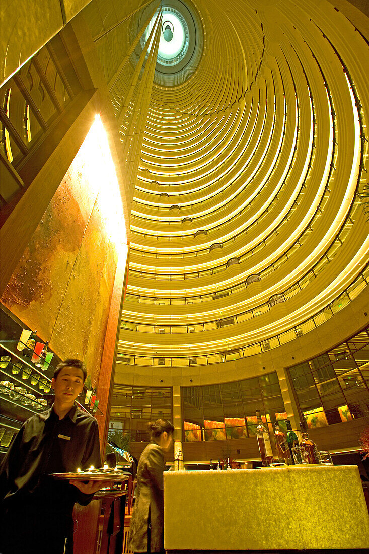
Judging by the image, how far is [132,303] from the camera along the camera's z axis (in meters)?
22.0

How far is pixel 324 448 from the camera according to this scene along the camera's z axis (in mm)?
12312

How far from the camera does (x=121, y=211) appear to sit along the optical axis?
5.55m

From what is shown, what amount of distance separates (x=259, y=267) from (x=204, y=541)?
20.5m

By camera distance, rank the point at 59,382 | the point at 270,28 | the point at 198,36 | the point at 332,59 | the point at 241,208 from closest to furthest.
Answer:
the point at 59,382
the point at 332,59
the point at 270,28
the point at 241,208
the point at 198,36

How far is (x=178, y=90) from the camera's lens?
42531 mm

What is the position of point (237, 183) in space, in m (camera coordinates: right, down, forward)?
(5.08, -8.89, 26.11)

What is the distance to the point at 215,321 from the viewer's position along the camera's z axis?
21.8m

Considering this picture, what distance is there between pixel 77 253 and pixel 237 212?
2283cm

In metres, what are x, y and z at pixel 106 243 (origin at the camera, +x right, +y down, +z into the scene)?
(-1.44, -0.63, 5.05)

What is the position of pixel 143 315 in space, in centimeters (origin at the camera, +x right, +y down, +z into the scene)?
(-329, 311, 2212)

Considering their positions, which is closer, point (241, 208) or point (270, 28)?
point (270, 28)

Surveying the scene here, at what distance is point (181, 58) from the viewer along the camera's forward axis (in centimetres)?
4294

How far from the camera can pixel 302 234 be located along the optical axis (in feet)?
60.4

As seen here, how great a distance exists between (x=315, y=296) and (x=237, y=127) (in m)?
21.6

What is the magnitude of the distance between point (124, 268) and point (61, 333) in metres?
2.94

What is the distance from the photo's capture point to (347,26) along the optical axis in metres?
9.02

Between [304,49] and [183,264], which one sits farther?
[183,264]

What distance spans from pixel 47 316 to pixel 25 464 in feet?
5.82

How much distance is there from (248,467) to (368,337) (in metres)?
8.83

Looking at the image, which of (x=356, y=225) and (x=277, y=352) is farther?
(x=277, y=352)

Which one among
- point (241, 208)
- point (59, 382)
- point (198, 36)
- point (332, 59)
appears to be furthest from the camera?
point (198, 36)

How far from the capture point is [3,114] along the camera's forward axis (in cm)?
212
